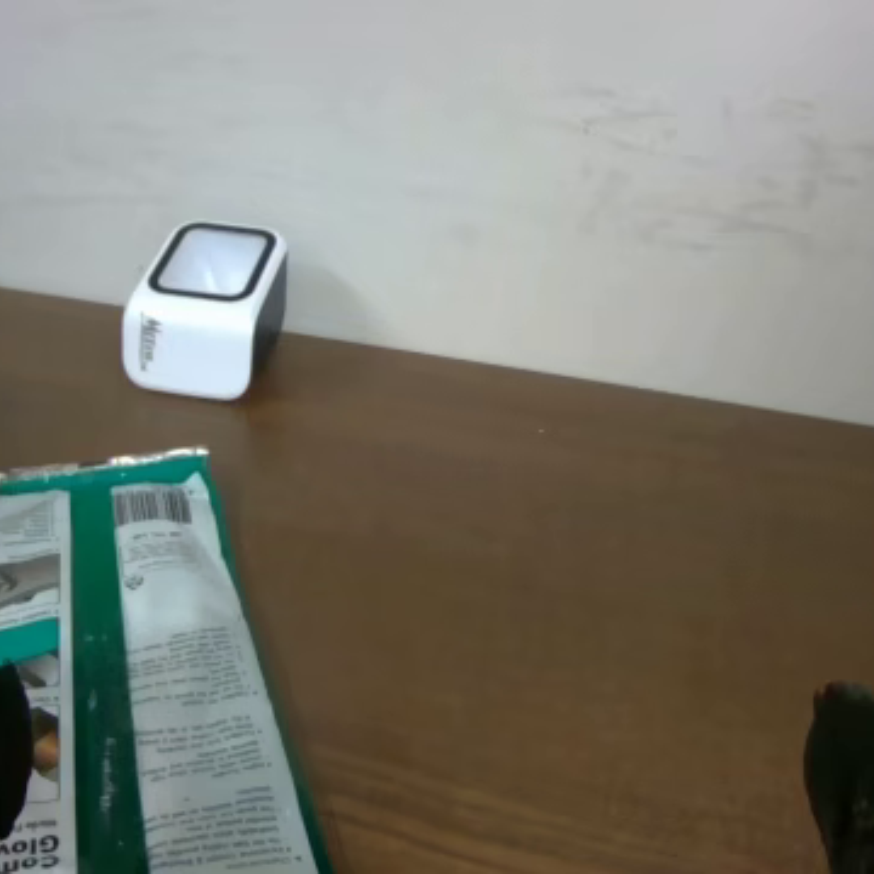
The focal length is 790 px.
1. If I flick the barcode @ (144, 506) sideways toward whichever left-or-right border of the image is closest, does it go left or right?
Left.
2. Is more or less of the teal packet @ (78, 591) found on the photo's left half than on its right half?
More.
